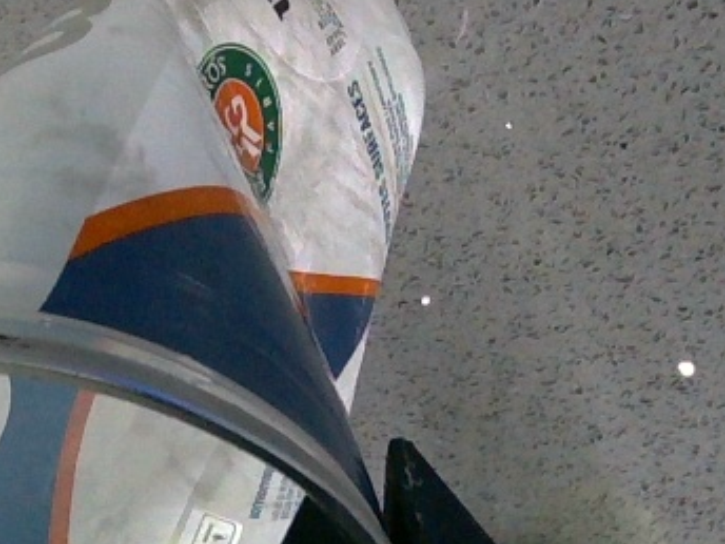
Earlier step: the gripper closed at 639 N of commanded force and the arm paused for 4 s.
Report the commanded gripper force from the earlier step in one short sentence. The commanded gripper force was 639 N.
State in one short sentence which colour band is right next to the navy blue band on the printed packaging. An orange band is right next to the navy blue band.
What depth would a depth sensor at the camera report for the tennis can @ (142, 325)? 6.8 centimeters
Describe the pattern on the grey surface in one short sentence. The grey surface is covered in small dark speckles.
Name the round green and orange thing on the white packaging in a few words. A printed circular logo
